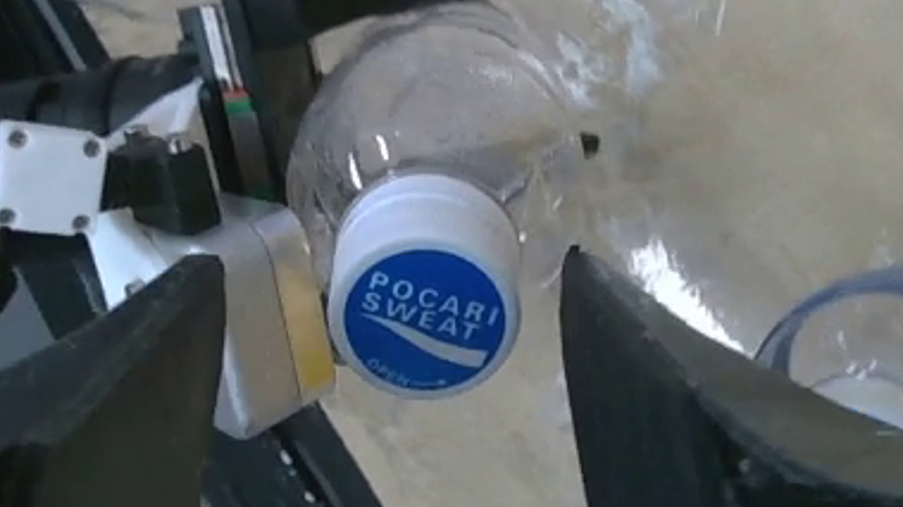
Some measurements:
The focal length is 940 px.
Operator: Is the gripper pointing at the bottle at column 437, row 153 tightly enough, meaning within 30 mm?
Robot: yes
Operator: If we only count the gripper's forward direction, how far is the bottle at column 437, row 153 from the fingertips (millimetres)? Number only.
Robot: 32
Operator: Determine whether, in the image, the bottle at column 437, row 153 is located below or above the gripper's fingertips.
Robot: above
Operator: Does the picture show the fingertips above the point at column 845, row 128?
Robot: no
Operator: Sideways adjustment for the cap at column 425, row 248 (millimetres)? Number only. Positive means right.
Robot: 5
